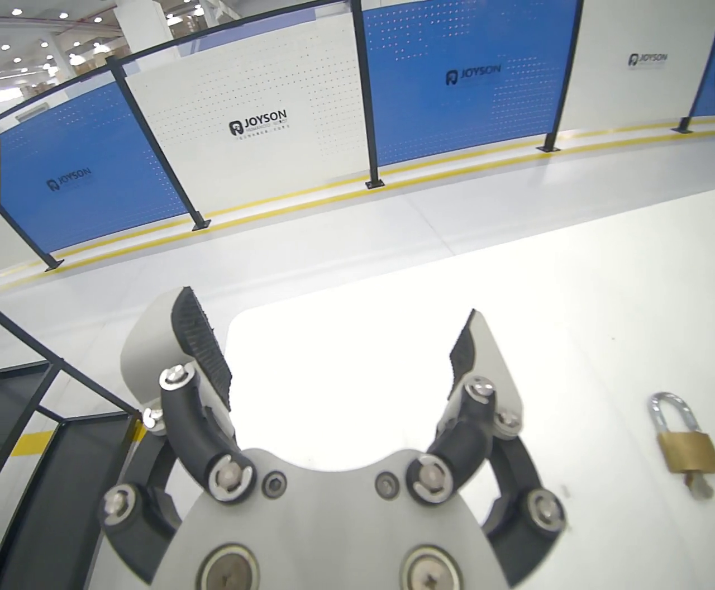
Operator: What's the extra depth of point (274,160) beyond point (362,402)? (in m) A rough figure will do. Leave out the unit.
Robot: 1.6
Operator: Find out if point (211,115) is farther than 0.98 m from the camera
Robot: Yes.
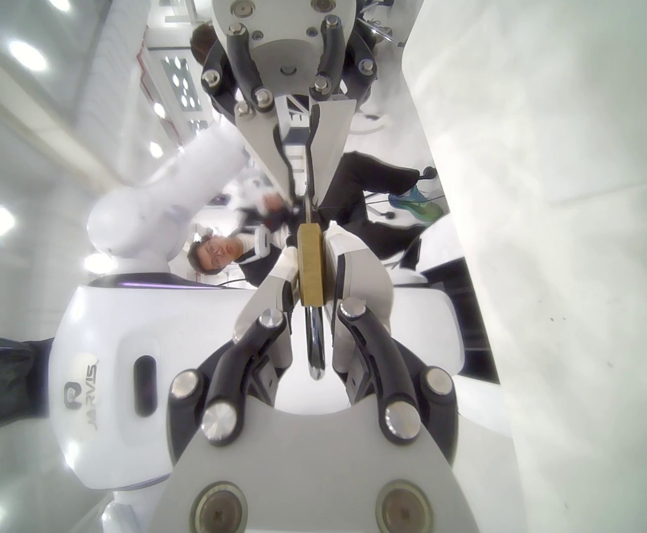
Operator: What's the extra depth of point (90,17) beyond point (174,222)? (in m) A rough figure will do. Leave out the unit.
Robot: 2.4
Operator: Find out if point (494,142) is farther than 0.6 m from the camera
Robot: No.
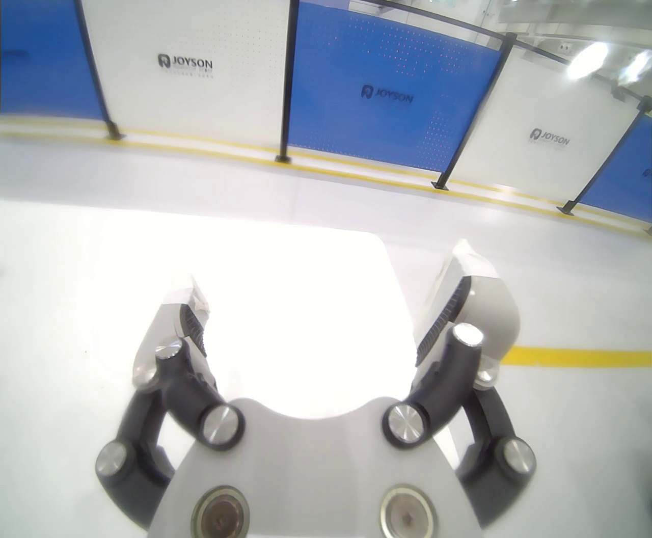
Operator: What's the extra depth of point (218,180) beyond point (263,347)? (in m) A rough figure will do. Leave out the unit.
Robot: 1.5
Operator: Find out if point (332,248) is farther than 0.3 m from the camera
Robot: Yes.
